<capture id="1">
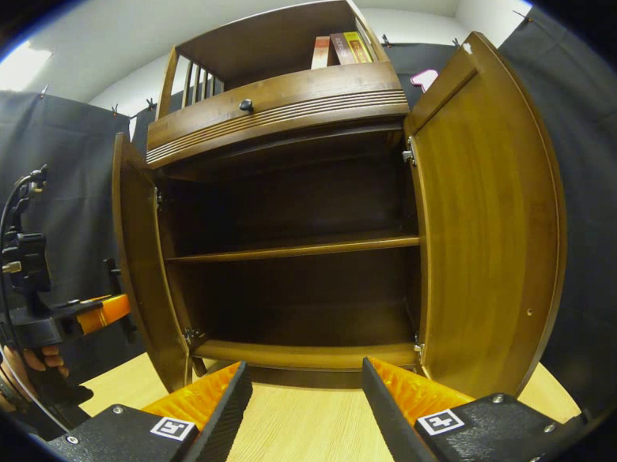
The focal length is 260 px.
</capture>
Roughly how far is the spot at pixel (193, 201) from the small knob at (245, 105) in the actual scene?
37.9 cm

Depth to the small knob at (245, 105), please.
About 42.9 cm from the camera.

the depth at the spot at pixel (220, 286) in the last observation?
The depth is 80.0 cm.

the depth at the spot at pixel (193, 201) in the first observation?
Estimated at 68.1 cm.

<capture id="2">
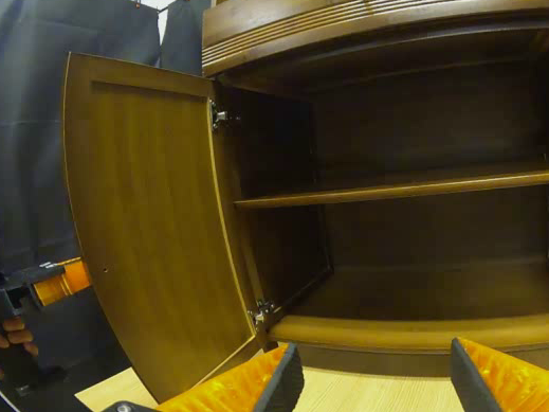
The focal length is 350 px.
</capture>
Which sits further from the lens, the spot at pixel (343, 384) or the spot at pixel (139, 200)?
I think the spot at pixel (343, 384).

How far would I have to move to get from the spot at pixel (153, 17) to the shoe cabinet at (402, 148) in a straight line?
They're about 132.2 cm apart.

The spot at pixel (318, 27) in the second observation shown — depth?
Roughly 42.4 cm.

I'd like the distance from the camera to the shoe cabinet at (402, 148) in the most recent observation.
Somewhere near 78.6 cm.

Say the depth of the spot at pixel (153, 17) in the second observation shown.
127.8 cm from the camera.

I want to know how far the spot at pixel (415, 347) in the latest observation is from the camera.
It's 48.5 cm away.

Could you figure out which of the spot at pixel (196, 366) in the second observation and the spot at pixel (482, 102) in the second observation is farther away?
The spot at pixel (482, 102) in the second observation is the farther one.

